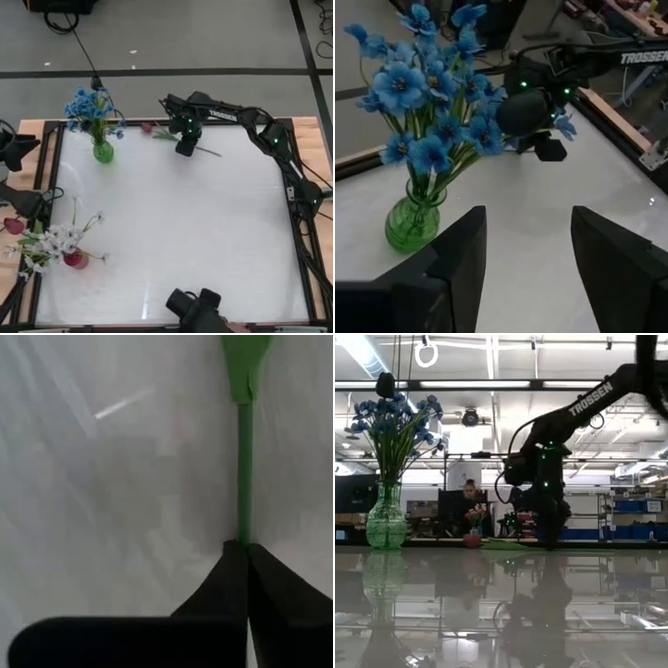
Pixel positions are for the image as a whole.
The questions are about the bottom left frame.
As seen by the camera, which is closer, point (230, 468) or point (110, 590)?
point (230, 468)

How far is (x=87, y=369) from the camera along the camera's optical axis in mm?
101

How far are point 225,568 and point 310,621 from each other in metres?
0.030

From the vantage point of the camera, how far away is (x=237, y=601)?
62mm

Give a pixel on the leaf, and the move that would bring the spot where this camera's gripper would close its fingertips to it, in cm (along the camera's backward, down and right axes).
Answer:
(244, 353), offset (2.1, -6.2, -0.6)

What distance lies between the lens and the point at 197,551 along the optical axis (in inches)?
4.45

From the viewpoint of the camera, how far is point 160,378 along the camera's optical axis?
0.096 meters

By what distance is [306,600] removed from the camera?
2.36 inches

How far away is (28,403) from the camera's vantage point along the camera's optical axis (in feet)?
0.359

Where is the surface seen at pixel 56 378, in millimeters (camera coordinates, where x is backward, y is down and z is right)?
(-104, -40, -35)

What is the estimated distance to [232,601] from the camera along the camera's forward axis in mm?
62

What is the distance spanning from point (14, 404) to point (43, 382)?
0.044ft

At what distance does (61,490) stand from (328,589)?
0.107 m

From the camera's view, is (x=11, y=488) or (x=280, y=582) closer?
(x=280, y=582)

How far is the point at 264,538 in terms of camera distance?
0.105 m

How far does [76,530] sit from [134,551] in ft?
0.078

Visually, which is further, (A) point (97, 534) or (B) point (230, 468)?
(A) point (97, 534)

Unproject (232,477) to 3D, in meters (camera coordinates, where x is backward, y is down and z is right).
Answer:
(-0.101, -0.008, 0.023)
